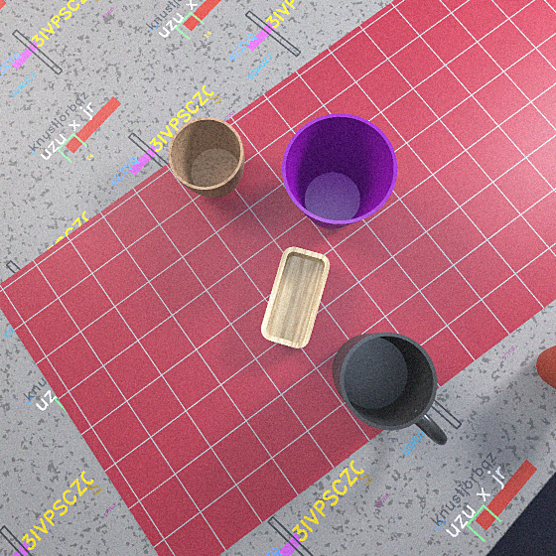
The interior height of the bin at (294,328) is 0.024 metres.
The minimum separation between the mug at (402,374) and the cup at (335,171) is 0.089 metres.
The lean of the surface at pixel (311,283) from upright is 90°.
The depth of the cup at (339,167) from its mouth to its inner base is 0.085 metres.
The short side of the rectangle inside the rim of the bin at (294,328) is 0.036 metres.
